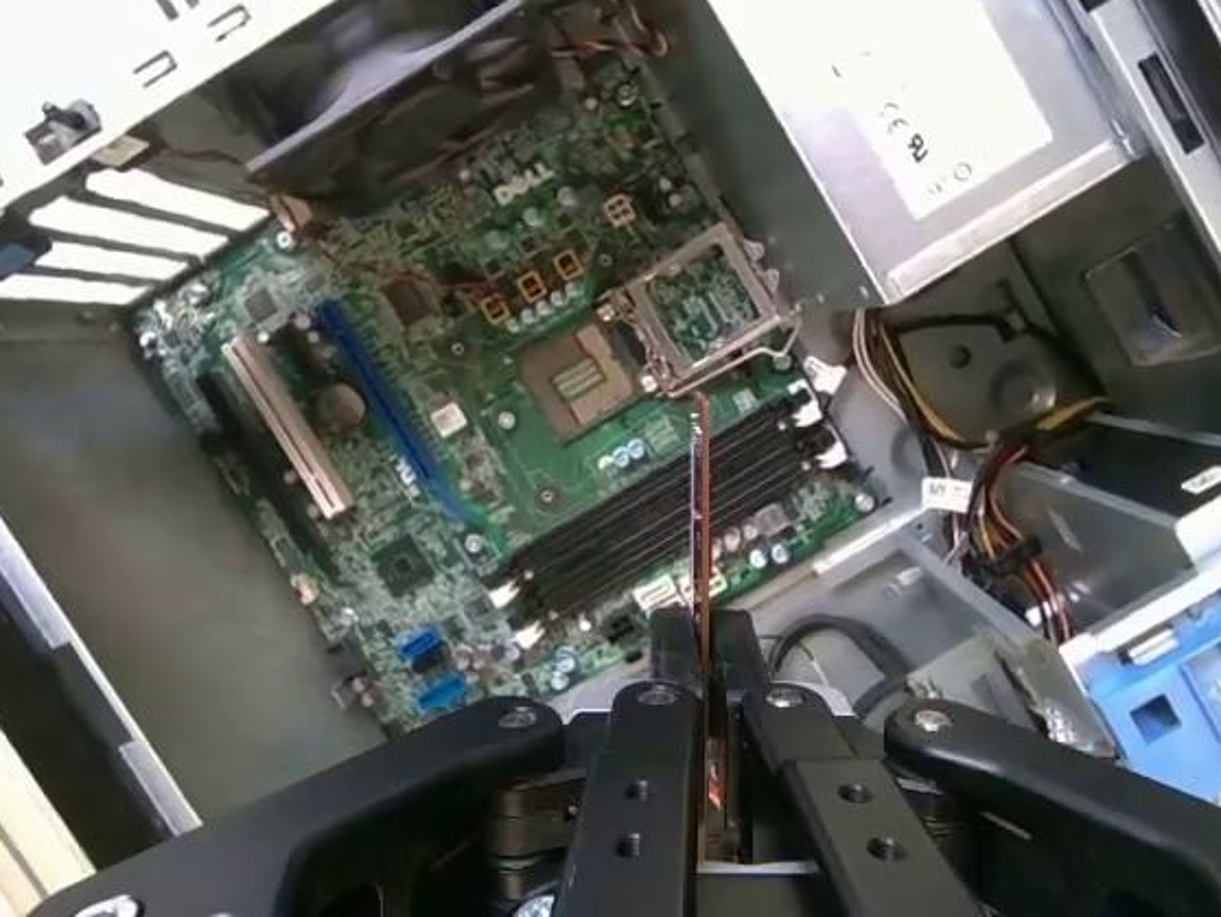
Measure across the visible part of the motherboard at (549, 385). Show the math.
Real size ~ 24.7 cm
Edges: (269, 545), (760, 266)
Size in the image = sqrt((760 - 269)**2 + (545 - 266)**2) = 565 px
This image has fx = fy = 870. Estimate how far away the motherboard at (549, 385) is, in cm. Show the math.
Depth = focal length * real size / size in the image = 870 * 24.7 / 565 = 38.0 cm
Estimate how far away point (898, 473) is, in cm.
39.0
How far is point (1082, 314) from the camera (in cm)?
35.6
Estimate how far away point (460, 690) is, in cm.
38.5
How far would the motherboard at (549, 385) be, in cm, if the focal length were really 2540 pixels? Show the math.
Depth = focal length * real size / size in the image = 2540 * 24.7 / 565 = 111.0 cm
